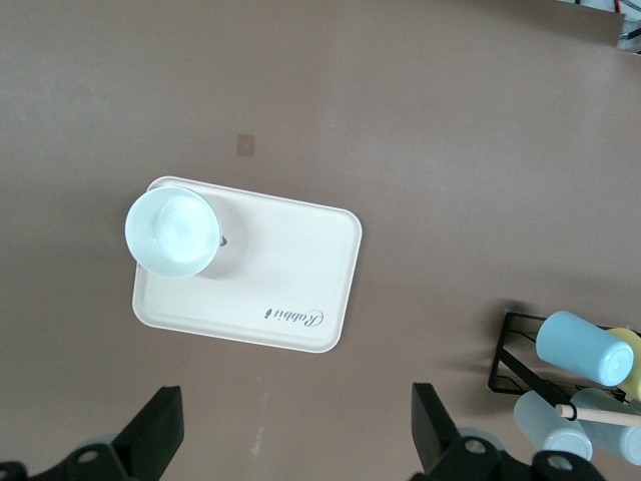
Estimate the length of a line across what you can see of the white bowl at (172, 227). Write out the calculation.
Physical span ≈ 11.9 cm
Edges: (173, 186), (173, 277)
Span in pixels = 277 - 186 = 91 px
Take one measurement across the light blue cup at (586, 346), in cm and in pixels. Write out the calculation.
Physical span ≈ 6.3 cm
Edges: (574, 372), (597, 326)
Span in pixels = √((597 - 574)² + (372 - 326)²) = 51 px
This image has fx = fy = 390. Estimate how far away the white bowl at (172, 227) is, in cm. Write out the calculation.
Distance from the camera = focal length × physical span / span in pixels = 390 × 11.9 / 91 = 51.0 cm
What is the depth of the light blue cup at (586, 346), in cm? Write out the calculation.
Distance from the camera = focal length × physical span / span in pixels = 390 × 6.3 / 51 = 48.2 cm
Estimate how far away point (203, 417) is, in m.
0.600
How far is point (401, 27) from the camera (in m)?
0.524
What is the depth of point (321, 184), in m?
0.552
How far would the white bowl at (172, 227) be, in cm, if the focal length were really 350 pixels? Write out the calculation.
Distance from the camera = focal length × physical span / span in pixels = 350 × 11.9 / 91 = 45.8 cm
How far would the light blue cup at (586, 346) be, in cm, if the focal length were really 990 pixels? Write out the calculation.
Distance from the camera = focal length × physical span / span in pixels = 990 × 6.3 / 51 = 122.3 cm
